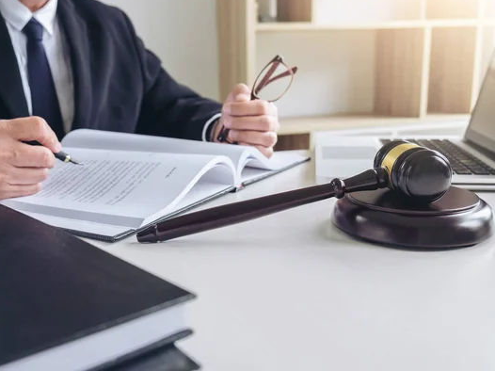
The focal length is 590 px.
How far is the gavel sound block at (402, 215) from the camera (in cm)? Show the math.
Opposite edges: (332, 222), (492, 216)
Physical size ≈ 16.3 cm
Apparent size = √((492 − 332)² + (222 − 216)²) = 160 px
Depth = focal length × physical size / apparent size = 590 × 16.3 / 160 = 60.1 cm
